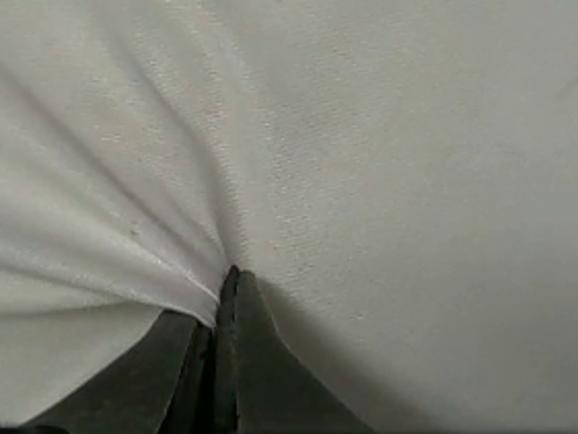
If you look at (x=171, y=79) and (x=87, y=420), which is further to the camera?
(x=171, y=79)

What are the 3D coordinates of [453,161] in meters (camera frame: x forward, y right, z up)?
(0.183, 0.037, 0.013)

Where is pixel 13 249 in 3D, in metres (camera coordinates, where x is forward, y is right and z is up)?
(0.163, -0.057, -0.007)

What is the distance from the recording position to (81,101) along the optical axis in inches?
7.07

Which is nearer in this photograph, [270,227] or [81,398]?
[81,398]

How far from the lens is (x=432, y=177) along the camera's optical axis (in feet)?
0.594

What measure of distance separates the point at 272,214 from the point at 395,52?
5.2 cm

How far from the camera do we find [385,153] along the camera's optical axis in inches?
7.16

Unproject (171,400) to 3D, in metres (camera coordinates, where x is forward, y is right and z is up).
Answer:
(0.087, -0.013, -0.020)

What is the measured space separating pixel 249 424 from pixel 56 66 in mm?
129

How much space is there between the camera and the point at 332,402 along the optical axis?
0.088m

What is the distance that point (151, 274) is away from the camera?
0.159 meters

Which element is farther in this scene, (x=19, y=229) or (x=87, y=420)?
(x=19, y=229)

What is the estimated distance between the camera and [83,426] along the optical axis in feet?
0.256

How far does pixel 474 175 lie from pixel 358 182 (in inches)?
1.05

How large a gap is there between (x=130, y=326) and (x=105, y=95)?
0.055m

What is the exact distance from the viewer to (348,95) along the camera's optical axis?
18.6 cm

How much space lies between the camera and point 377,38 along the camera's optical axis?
0.630ft

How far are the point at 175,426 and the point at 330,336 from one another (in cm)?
8.6

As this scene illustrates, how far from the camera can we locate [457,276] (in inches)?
6.81
